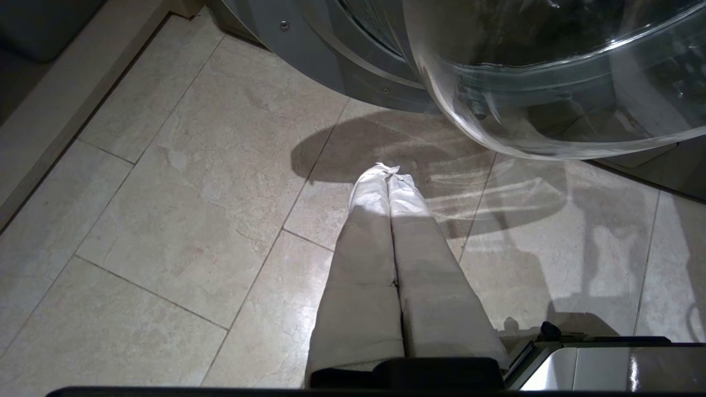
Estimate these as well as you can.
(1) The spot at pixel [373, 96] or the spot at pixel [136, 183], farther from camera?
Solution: the spot at pixel [136, 183]
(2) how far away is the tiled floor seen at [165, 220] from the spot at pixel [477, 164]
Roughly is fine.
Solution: 64 cm
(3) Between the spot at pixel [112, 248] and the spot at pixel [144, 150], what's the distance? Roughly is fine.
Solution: 21 cm
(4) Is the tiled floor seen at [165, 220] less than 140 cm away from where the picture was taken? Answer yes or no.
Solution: yes
